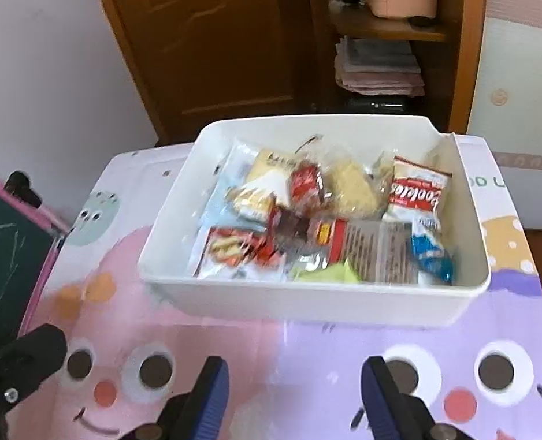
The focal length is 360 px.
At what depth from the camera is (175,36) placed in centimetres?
137.4

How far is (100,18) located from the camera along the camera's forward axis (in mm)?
1226

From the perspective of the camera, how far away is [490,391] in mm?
253

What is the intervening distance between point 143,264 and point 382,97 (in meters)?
1.00

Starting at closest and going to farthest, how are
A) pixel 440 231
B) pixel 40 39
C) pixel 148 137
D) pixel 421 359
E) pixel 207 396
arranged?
pixel 207 396 < pixel 421 359 < pixel 440 231 < pixel 40 39 < pixel 148 137

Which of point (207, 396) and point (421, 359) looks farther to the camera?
point (421, 359)

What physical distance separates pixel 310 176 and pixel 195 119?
1492mm

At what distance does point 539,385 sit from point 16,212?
3.047 feet

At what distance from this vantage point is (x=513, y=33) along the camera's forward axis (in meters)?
0.61

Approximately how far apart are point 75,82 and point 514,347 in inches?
58.54

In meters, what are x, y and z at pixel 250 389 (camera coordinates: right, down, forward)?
(-0.021, 0.158, 0.305)

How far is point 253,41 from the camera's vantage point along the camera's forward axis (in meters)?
1.38

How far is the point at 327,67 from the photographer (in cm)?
140.7

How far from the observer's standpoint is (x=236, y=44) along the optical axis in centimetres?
139.8

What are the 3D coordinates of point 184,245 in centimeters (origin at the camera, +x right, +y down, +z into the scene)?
(-9.9, 2.7, 39.9)

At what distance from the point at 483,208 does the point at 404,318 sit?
0.684 feet

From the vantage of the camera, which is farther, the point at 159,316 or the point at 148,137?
the point at 148,137

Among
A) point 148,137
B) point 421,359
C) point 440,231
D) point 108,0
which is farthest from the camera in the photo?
point 148,137

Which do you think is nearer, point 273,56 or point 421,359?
point 421,359

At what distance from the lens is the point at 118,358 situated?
35.3cm

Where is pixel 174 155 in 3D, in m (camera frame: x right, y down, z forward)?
(-0.165, -0.115, 0.589)

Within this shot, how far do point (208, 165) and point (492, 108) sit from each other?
2.577 ft

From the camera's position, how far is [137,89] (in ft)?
5.14
